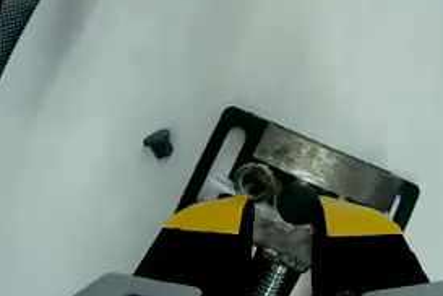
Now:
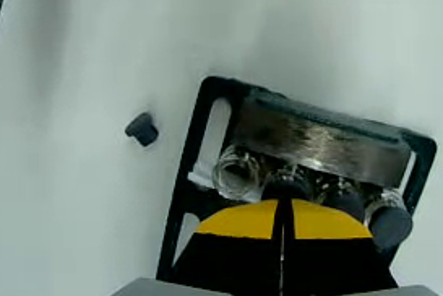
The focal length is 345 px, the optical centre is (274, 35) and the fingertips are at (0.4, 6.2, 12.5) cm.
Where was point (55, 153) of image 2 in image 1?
[63, 152]
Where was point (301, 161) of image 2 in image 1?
[310, 179]
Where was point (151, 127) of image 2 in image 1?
[168, 143]
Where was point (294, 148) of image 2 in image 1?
[306, 167]
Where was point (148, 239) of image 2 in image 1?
[141, 250]
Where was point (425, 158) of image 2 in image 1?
[410, 198]
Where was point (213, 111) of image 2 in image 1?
[228, 138]
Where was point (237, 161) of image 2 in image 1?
[256, 170]
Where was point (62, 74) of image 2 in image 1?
[87, 76]
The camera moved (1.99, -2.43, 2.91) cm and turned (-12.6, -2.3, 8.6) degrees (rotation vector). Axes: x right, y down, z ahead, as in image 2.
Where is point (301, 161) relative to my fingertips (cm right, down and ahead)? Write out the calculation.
In image 1: (310, 179)
Lens distortion: large, but it has little effect on this depth
Corrected for the turn = (310, 179) rotated by (12.6, 2.3, -8.6) degrees = (336, 90)
Disparity in y = 90 - 161 = -71 px
Pixels from centre = 90 - 35 = 55 px
Depth = (focal length · move down - pixels from centre · move ahead) / disparity = (345 · (-2.43) - 55 · 2.91) / (-71) = (-838.35 - 160.05) / (-71) = -998.4 / (-71) = 14.1 cm
Right of the camera ≈ 1.1 cm
Down from the camera ≈ 5.4 cm
From the fingertips = (right, down, depth) - fingertips = (1.1, 5.4, 14.1) - (0.4, 6.2, 12.5) = (0.7, -0.8, 1.6) cm
Between the fingers? no
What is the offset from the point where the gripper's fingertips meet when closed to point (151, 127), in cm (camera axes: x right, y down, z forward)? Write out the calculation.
In image 1: (168, 143)
Lens distortion: large, but it has little effect on this depth
Corrected for the turn = (168, 143) rotated by (12.6, 2.3, -8.6) degrees = (198, 76)
Disparity in y = 76 - 127 = -51 px
Pixels from centre = 76 - 35 = 41 px
Depth = (focal length · move down - pixels from centre · move ahead) / disparity = (345 · (-2.43) - 41 · 2.91) / (-51) = (-838.35 - 119.31) / (-51) = -957.66 / (-51) = 18.8 cm
Right of the camera ≈ -7.2 cm
Down from the camera ≈ 5.4 cm
From the fingertips = (right, down, depth) - fingertips = (-7.2, 5.4, 18.8) - (0.4, 6.2, 12.5) = (-7.6, -0.8, 6.3) cm
Between the fingers? no
